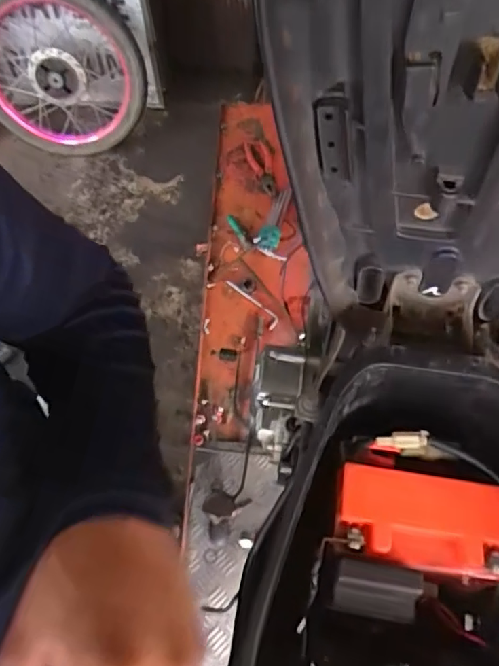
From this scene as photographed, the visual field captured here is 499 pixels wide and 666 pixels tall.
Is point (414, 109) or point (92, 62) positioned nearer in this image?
point (414, 109)

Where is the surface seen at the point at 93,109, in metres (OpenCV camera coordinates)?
(-0.508, -0.728, 1.728)

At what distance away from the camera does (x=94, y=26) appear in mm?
1510

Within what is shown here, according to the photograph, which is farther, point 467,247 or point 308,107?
point 467,247

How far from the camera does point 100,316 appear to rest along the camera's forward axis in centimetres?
37.5

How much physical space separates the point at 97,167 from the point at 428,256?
157.9cm

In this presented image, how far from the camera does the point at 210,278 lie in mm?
1200

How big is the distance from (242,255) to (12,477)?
95.4 centimetres

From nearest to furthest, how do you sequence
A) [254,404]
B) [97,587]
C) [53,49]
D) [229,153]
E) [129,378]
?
[97,587], [129,378], [254,404], [229,153], [53,49]

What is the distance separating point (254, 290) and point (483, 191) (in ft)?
2.800

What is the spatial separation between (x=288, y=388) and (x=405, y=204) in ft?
1.233

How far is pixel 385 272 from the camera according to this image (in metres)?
0.423

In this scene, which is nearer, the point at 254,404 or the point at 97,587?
the point at 97,587

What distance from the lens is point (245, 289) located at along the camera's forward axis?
1195 mm

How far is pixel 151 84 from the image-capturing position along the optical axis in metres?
1.718

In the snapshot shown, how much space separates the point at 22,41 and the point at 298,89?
1.657 m

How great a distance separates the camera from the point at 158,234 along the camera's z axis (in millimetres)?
1733

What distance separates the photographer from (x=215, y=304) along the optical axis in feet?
3.899

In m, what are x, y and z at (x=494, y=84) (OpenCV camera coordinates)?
(0.142, -0.144, 0.304)

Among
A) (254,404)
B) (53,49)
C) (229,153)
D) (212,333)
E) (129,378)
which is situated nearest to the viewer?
(129,378)

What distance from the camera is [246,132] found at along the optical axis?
135.8 cm

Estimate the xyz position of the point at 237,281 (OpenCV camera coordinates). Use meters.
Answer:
(-0.027, -0.115, 1.196)

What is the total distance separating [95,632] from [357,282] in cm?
30.5
